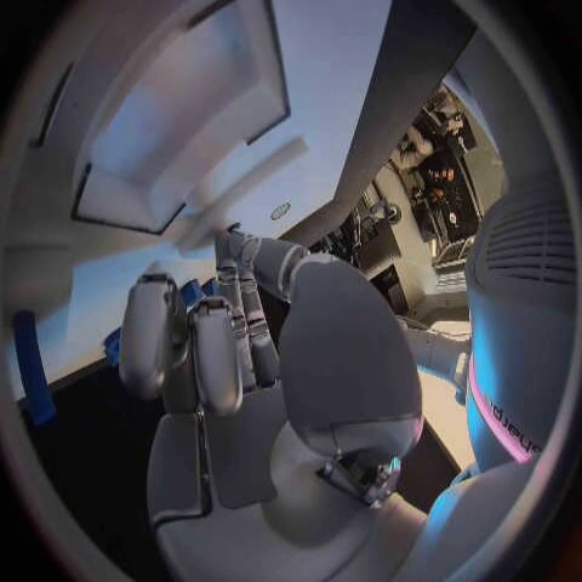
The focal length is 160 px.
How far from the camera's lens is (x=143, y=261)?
0.085m

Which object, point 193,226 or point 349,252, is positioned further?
point 349,252

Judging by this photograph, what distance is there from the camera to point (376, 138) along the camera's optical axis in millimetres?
134

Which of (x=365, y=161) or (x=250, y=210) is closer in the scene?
(x=250, y=210)

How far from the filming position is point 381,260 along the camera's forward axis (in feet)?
4.478

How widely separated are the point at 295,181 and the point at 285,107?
9.0 centimetres

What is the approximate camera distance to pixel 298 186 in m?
0.143

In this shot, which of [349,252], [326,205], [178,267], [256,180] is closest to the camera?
[256,180]

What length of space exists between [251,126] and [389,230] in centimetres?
166.3

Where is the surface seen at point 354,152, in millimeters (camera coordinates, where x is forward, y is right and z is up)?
(140, 70, 116)

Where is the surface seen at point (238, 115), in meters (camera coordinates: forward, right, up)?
(0.040, -0.016, 0.045)

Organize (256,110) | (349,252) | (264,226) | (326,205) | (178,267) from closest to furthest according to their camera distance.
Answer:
(256,110), (178,267), (264,226), (326,205), (349,252)

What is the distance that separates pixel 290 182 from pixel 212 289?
140mm

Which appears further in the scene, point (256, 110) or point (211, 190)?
point (211, 190)

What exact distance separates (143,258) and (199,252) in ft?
0.167

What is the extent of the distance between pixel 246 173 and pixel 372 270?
1.541 m

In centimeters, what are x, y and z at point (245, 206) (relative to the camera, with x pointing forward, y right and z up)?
(11.4, -3.2, 5.0)

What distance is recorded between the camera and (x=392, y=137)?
14.6 cm

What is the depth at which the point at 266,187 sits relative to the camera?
0.360ft

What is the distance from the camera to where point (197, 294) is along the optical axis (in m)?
0.157

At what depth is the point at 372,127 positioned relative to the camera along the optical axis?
4.40 inches

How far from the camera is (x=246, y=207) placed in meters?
0.116
